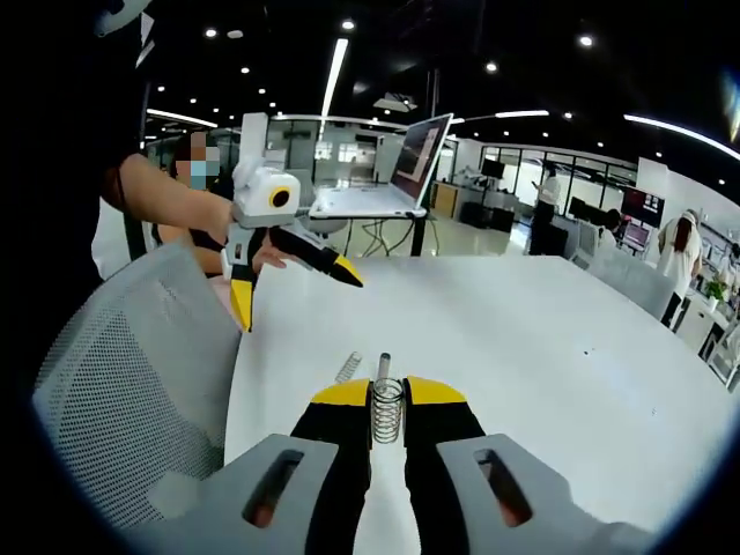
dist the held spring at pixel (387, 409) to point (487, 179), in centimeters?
About 545.5 cm
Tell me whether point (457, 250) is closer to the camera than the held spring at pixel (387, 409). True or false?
False
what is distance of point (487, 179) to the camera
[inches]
About 181.8 in
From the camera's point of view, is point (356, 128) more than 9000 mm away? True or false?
False
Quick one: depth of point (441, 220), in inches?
About 182.8 in
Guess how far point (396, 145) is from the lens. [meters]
About 4.826 m
